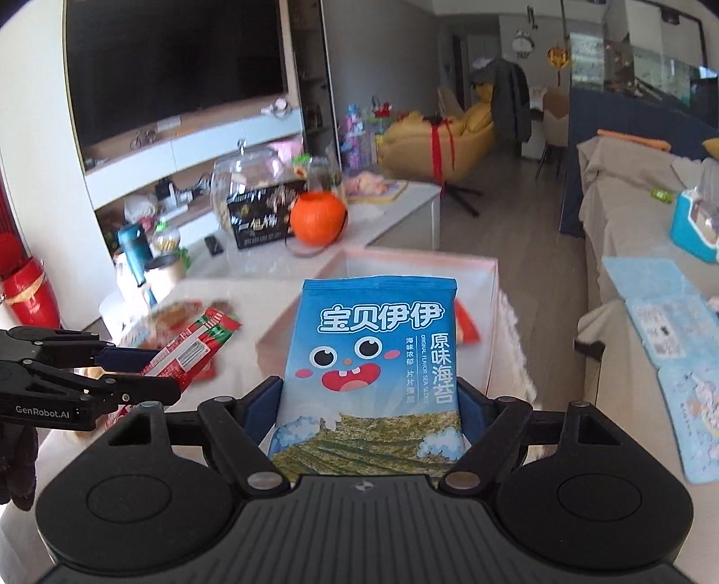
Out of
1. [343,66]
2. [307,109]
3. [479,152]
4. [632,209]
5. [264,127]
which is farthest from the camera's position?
[343,66]

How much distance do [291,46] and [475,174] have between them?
1.946 metres

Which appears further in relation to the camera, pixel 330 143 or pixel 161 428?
pixel 330 143

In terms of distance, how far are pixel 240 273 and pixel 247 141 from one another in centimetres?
168.8

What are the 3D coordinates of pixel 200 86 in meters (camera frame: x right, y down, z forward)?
(-1.052, -1.386, 1.630)

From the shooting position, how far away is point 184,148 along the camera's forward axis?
166.6 centimetres

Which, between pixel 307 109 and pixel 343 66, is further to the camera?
pixel 343 66

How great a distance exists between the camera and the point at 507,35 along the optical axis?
11.915ft

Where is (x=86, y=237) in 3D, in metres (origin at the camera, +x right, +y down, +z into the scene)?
(-1.448, -0.340, 1.273)

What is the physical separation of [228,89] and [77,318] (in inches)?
68.13

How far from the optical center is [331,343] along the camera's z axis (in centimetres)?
14.2

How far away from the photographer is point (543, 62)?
356.7 cm

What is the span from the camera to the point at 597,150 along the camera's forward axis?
1.198m

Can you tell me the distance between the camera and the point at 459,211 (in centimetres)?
207.4

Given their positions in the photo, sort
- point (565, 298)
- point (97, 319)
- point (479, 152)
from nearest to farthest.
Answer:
point (565, 298) < point (97, 319) < point (479, 152)

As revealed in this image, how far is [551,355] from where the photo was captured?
0.994 meters

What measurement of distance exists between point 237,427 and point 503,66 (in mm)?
2019

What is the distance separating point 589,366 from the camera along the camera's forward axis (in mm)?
718

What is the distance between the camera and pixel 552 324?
111.7 centimetres

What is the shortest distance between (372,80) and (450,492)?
406.1cm

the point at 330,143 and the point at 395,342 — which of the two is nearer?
the point at 395,342

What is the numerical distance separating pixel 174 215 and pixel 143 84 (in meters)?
0.895

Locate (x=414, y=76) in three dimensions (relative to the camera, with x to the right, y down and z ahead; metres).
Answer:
(0.695, -3.178, 3.884)
